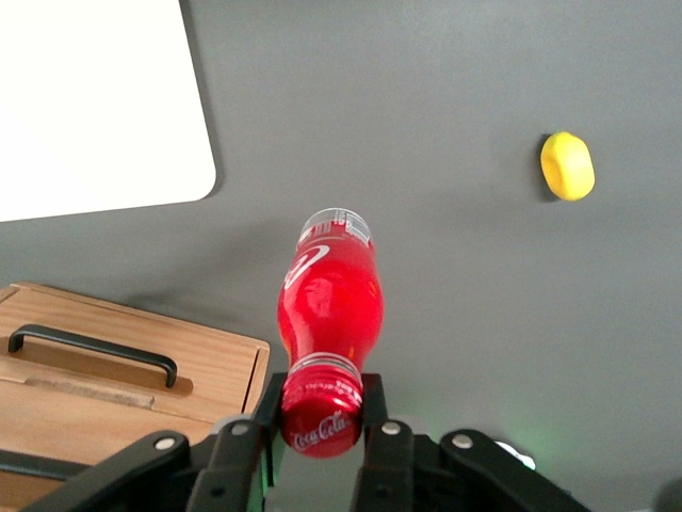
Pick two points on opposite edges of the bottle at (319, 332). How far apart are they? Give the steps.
Real size ~ 4.4 cm
Opposite edges: (280, 332), (378, 332)
Size in pixels = 378 - 280 = 98 px
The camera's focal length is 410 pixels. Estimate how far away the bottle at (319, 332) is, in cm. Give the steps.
Distance from the camera = focal length * real size / size in pixels = 410 * 4.4 / 98 = 18.4 cm
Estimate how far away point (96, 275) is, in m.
0.533
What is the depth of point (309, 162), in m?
0.493
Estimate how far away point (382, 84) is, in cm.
46.3
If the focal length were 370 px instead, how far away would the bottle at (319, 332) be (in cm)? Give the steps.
Distance from the camera = focal length * real size / size in pixels = 370 * 4.4 / 98 = 16.6 cm
